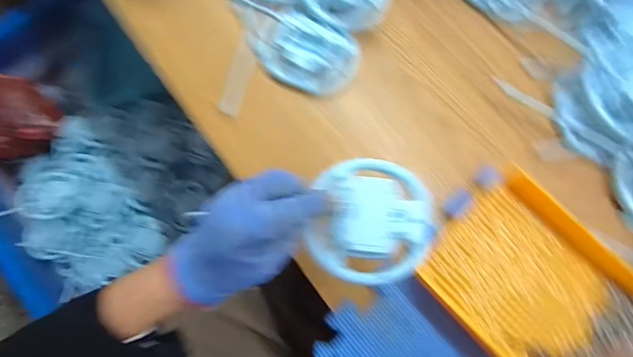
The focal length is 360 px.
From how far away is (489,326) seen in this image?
0.34 meters

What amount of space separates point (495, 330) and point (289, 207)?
23.3 cm

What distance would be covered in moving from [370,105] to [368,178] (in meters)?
0.15

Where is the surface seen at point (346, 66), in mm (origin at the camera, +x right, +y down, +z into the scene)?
(35, -129, 415)

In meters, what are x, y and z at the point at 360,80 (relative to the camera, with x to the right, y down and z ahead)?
(0.051, -0.114, 0.420)

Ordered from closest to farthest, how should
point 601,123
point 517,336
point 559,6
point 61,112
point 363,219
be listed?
point 363,219
point 517,336
point 601,123
point 559,6
point 61,112

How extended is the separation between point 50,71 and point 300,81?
2.965 feet

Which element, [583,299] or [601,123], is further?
[601,123]

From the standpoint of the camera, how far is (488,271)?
0.36 meters

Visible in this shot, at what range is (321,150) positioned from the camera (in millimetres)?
416

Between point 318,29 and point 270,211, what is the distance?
0.811 ft

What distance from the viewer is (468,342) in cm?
34.3

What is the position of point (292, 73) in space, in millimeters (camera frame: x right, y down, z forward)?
(-27, -121, 413)

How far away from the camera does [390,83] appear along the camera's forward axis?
423 millimetres

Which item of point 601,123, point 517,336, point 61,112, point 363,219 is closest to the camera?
point 363,219

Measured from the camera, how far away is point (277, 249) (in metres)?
0.29

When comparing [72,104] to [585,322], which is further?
[72,104]

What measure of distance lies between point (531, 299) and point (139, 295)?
0.36 metres

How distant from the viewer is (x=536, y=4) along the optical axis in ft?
1.44

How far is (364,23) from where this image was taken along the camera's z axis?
16.32 inches

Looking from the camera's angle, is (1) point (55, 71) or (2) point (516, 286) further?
(1) point (55, 71)

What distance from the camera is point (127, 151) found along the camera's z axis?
2.664 ft

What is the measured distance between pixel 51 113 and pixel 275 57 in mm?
783
